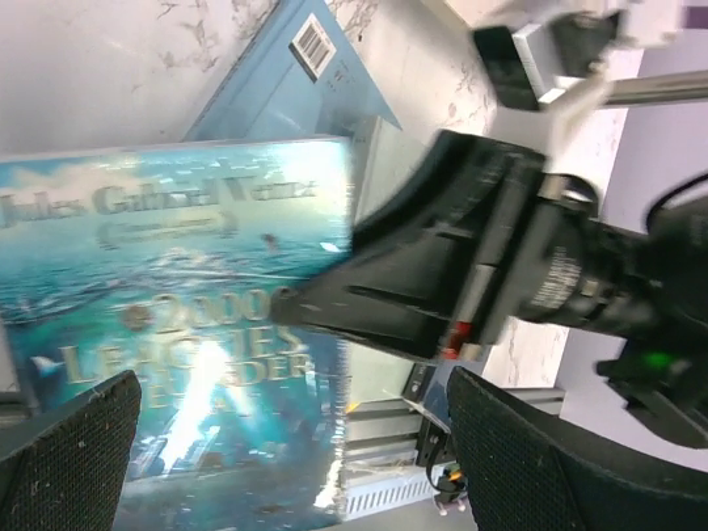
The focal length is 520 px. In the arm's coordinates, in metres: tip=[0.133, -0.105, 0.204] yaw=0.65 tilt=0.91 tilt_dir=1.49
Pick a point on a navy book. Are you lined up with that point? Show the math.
Navy book: at (140, 261)
Where the gripper would land if it went straight down: (143, 317)
Gap right in the image ≈ 0.000 m
Gap up in the image ≈ 0.024 m
Image right, in the arm's axes = (cos(yaw), sin(yaw)) = (cos(0.65), sin(0.65)) = (0.796, 0.605)
Image up, in the arm's axes = (-sin(yaw), cos(yaw)) = (-0.605, 0.796)
Move = gap right · image right + gap up · image up = 0.000 · (0.796, 0.605) + 0.024 · (-0.605, 0.796) = (-0.015, 0.019) m
Goal = tip + move = (0.133, -0.105) + (-0.015, 0.019) = (0.118, -0.086) m
Length of the move = √((-0.015)² + 0.019²) = 0.024 m
Lined up (within 0.02 m)? 0.024 ≥ 0.02, so no
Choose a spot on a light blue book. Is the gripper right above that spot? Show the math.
Light blue book: at (298, 84)
Where the gripper would land if it went straight down: (143, 317)
Gap right in the image ≈ 0.161 m
Gap up in the image ≈ 0.123 m
Image right, in the arm's axes = (cos(yaw), sin(yaw)) = (cos(0.65), sin(0.65)) = (0.796, 0.605)
Image up, in the arm's axes = (-sin(yaw), cos(yaw)) = (-0.605, 0.796)
Move = gap right · image right + gap up · image up = 0.161 · (0.796, 0.605) + 0.123 · (-0.605, 0.796) = (0.054, 0.195) m
Goal = tip + move = (0.133, -0.105) + (0.054, 0.195) = (0.187, 0.090) m
Length of the move = √(0.054² + 0.195²) = 0.202 m
Lined up (within 0.02 m)? 0.202 ≥ 0.02, so no
